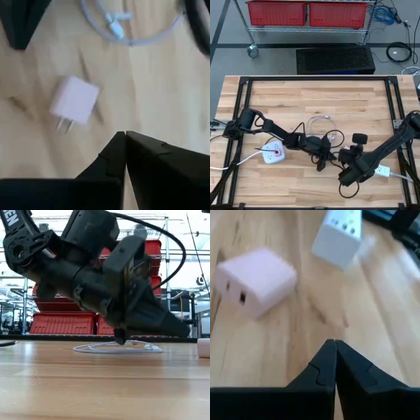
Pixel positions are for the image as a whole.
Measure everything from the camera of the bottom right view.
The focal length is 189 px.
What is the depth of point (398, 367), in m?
0.17
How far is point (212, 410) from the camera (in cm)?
3.5
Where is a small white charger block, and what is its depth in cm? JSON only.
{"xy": [255, 283], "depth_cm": 13.9}
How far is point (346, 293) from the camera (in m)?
0.22
